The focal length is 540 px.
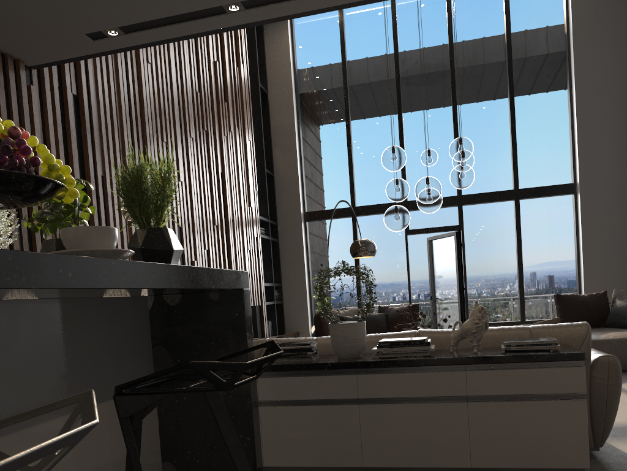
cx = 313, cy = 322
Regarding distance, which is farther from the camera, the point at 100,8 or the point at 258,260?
the point at 258,260

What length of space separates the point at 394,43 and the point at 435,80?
0.89 m

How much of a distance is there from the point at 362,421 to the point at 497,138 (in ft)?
23.0

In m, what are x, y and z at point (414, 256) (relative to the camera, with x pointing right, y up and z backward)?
(4.89, 3.19, -25.88)

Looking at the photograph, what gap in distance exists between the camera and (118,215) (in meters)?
4.23

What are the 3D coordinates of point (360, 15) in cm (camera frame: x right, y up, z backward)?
(78, 505, -880)

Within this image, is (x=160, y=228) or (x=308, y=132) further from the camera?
(x=308, y=132)

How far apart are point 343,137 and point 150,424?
27.1 ft

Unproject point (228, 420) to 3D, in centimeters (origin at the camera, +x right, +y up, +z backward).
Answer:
(-19, -22, -122)

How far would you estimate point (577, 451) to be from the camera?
106 inches

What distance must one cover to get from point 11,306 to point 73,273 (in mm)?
359

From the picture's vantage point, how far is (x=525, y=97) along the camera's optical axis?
27.3 feet

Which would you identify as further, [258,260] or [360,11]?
[360,11]

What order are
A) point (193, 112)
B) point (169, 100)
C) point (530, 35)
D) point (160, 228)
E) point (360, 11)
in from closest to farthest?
point (160, 228), point (169, 100), point (193, 112), point (530, 35), point (360, 11)

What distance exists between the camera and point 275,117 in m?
8.96

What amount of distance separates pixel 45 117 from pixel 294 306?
586 centimetres

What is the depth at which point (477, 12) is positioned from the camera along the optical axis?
27.5 ft

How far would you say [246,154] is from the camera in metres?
7.21

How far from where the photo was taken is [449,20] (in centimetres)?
839

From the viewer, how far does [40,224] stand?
58.4 inches

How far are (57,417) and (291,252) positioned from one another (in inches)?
315

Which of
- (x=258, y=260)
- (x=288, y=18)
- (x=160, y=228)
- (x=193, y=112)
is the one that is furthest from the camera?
(x=258, y=260)

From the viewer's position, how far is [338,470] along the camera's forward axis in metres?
3.01
